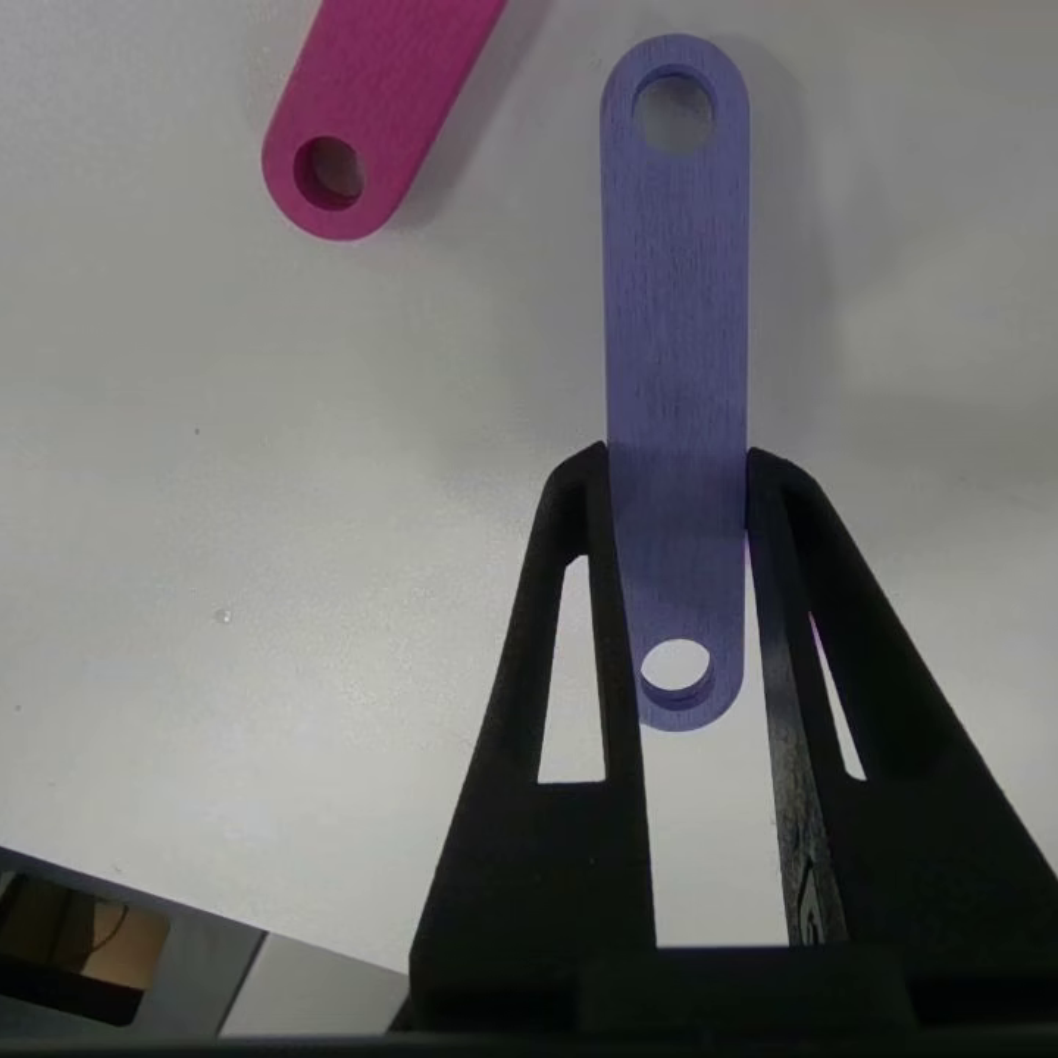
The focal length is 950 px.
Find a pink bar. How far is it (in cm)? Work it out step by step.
Location: (391, 49)
Edges: (298, 59), (437, 132)
Span in the image = sqrt((437 - 298)^2 + (132 - 59)^2) = 157 px
Actual span: about 1.8 cm
Distance from the camera = focal length * actual span / span in the image = 950 * 1.8 / 157 = 10.9 cm
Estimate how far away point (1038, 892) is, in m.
0.07
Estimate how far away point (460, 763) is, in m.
0.18
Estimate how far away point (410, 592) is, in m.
0.16
